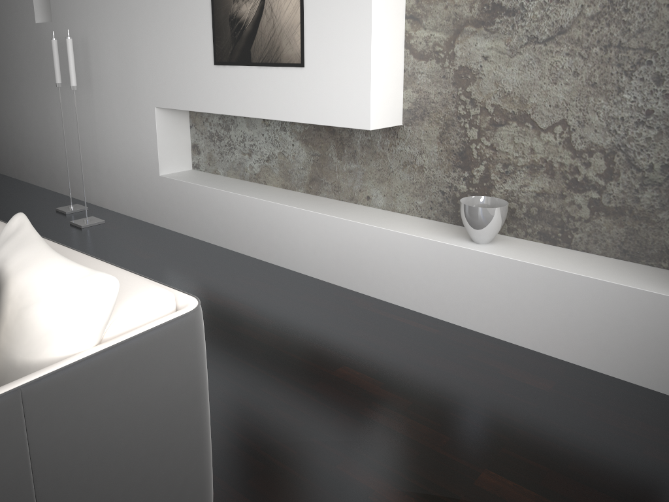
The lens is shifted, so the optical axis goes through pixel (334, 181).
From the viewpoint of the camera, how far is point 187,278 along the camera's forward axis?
3251 mm

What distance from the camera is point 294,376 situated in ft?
7.45

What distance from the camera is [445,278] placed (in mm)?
2693

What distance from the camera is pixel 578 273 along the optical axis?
90.3 inches

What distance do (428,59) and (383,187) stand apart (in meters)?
0.75

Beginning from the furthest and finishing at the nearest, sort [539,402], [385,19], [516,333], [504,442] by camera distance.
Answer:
[385,19] → [516,333] → [539,402] → [504,442]

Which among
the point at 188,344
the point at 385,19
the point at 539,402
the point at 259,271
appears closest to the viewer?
the point at 188,344

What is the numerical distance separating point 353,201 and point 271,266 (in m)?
0.63

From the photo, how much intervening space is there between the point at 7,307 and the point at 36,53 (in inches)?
175

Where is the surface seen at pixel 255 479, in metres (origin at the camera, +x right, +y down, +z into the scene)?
(-0.24, 0.89, 1.72)

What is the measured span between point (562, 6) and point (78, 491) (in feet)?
7.78

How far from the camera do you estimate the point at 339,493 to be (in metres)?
1.67

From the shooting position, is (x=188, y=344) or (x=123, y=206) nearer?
(x=188, y=344)

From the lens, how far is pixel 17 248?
1343 millimetres

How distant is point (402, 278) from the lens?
2.85 m

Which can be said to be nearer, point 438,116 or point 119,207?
point 438,116

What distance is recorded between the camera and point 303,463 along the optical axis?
5.87 ft

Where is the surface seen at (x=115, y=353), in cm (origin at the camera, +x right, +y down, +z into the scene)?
(-45, 36, 119)

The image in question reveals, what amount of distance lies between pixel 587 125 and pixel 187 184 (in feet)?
8.35

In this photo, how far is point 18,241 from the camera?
4.51ft

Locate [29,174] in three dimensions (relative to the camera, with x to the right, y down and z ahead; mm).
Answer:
(-2949, -68, 5554)

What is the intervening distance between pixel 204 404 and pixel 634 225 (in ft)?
6.16

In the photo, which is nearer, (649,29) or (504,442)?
(504,442)
